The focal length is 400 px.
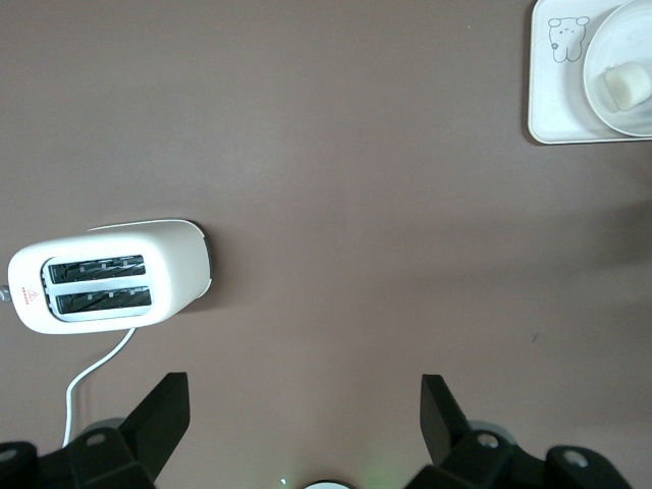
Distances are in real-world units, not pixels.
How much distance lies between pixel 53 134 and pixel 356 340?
1.982ft

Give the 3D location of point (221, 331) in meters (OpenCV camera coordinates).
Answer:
(-0.187, 0.143, 0.684)

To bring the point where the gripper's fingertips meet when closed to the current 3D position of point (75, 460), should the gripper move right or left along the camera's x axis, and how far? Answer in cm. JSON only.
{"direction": "left", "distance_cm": 5.3}

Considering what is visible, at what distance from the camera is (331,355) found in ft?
2.247

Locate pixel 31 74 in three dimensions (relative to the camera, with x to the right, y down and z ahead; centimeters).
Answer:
(-47.3, -27.6, 62.2)

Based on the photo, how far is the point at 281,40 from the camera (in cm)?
60.3

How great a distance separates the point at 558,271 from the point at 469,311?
0.160m

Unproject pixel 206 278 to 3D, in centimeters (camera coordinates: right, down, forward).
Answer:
(-19.9, 4.8, 64.0)

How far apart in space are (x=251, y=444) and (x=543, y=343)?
1.797 ft

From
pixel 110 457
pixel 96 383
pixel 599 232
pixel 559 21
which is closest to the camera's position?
pixel 110 457

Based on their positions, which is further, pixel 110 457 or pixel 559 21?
pixel 559 21

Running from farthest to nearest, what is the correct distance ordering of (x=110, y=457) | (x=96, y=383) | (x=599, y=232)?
1. (x=96, y=383)
2. (x=599, y=232)
3. (x=110, y=457)

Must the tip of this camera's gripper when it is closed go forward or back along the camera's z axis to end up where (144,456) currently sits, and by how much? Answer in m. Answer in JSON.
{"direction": "back", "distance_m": 0.046}

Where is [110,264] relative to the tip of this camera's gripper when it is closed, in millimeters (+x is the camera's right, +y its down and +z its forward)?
(-288, -41, 371)

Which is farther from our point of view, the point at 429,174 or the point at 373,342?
the point at 373,342

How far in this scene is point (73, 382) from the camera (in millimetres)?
704

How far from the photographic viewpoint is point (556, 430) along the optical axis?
696 mm

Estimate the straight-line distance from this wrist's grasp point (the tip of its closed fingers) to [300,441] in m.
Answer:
0.622

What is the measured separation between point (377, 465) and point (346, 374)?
18.7 centimetres

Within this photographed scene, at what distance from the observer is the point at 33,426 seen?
28.49 inches

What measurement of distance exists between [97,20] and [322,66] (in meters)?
0.356

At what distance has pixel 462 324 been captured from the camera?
0.669m

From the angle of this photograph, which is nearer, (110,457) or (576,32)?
(110,457)

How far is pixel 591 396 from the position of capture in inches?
26.92

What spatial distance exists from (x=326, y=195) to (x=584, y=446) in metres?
0.640

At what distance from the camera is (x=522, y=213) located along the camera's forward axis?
63.5 centimetres

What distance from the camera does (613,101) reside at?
0.596 m
